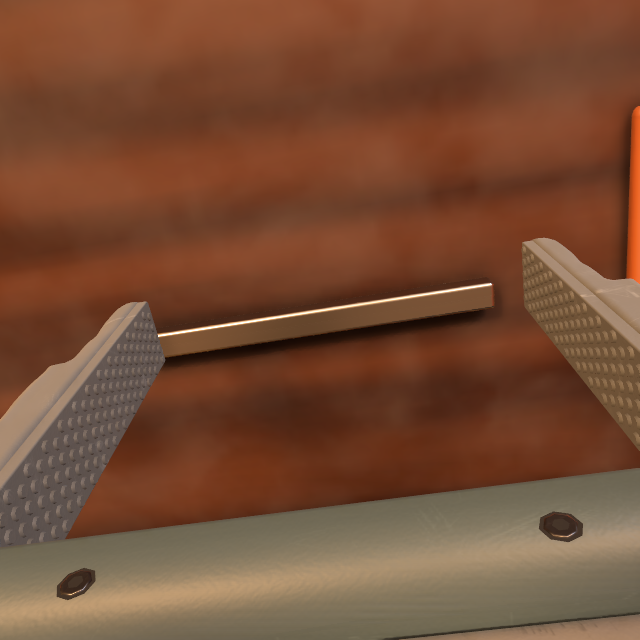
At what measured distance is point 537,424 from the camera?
0.280 m

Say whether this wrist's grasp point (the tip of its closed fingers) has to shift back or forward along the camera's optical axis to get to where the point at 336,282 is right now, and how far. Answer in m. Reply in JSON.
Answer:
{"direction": "forward", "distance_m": 0.045}

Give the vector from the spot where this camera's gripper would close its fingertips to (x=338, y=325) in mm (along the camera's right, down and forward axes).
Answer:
(2, 8, 43)

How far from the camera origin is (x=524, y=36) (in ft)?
0.704

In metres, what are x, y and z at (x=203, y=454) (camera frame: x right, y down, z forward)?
(-0.057, 0.065, 0.289)

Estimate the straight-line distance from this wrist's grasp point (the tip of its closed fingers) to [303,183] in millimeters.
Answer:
57

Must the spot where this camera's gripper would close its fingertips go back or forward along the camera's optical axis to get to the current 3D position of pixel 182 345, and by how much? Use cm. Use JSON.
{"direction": "forward", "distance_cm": 4.8}

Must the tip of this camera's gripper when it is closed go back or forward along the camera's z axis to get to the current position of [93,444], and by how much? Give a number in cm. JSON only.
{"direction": "back", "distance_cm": 5.4}

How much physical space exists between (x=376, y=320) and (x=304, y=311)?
1.20 inches

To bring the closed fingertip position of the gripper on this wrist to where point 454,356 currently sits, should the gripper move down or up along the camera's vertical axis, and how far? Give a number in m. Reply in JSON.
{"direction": "down", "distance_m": 0.022}

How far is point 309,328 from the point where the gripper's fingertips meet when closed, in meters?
0.046

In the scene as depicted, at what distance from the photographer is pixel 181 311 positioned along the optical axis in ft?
0.851

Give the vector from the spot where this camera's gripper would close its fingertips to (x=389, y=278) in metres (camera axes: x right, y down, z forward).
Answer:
(0.024, -0.012, 0.044)

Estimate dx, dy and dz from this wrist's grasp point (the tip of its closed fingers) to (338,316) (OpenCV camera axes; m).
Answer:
(0.002, 0.004, 0.041)

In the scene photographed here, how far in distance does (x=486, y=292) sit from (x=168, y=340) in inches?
5.31

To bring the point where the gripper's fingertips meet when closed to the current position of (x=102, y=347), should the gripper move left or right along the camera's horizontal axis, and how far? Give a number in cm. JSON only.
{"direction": "left", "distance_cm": 6.9}

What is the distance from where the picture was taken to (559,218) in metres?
0.241

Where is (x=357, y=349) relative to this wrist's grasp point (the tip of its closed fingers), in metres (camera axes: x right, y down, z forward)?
(0.011, 0.019, 0.058)

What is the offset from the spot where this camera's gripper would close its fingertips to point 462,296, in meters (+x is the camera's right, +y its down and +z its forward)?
(0.053, -0.004, 0.037)
